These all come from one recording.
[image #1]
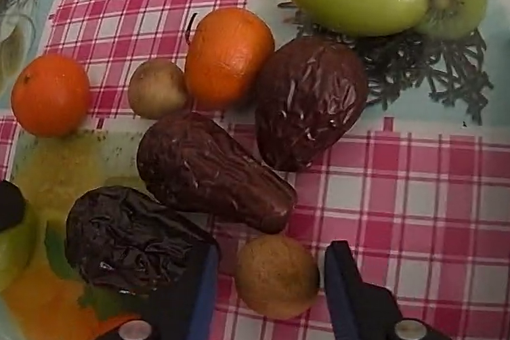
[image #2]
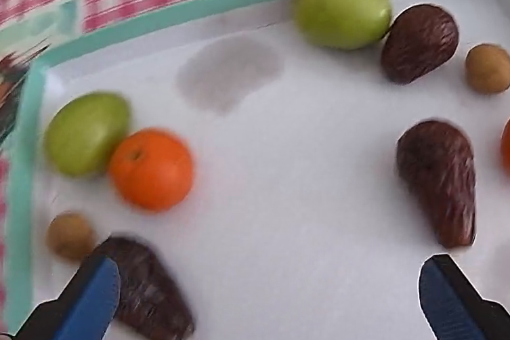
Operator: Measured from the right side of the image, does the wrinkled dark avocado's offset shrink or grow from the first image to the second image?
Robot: shrink
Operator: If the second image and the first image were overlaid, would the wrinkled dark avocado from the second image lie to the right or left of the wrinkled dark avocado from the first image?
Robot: right
